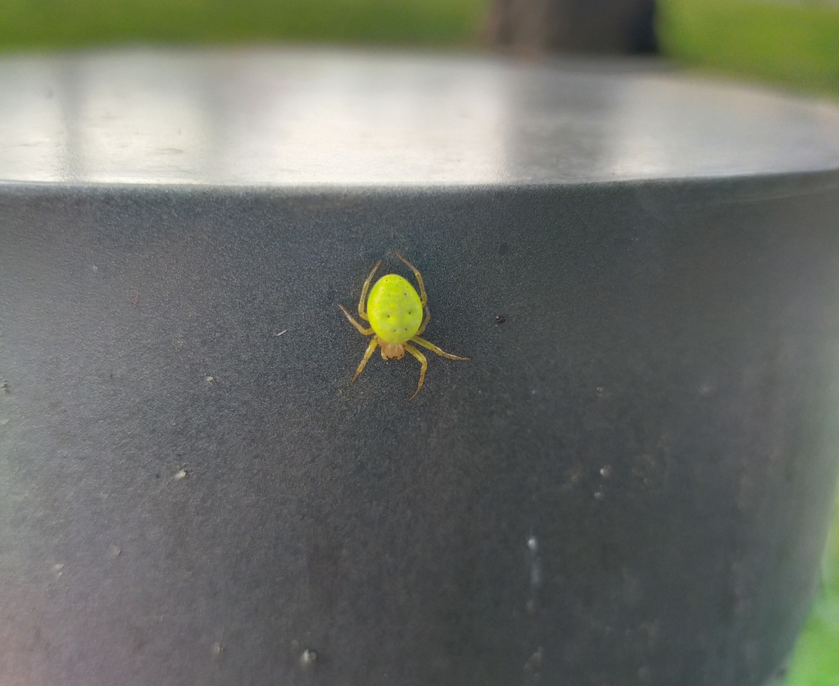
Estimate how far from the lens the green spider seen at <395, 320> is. Roughly 3.8 inches from the viewpoint.
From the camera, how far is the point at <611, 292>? It's about 4.0 inches away.
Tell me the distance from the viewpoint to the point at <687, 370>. It's 4.2 inches away.
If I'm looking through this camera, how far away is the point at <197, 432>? 3.9 inches from the camera.
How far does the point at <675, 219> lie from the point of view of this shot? It's roughly 4.0 inches from the lens.
